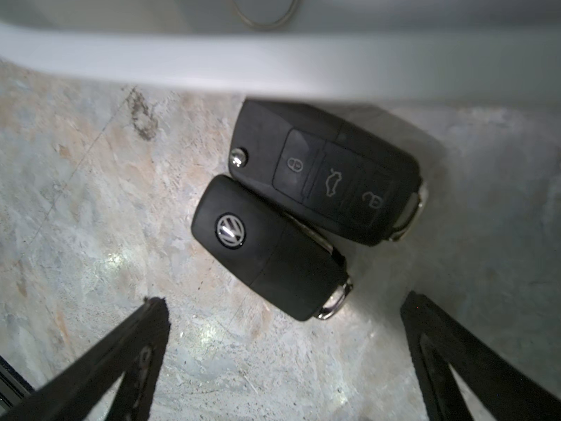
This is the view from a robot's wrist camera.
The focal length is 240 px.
How far away from the fingertips is the black car key at (343, 180) (m)? Roughly is fine.
0.07
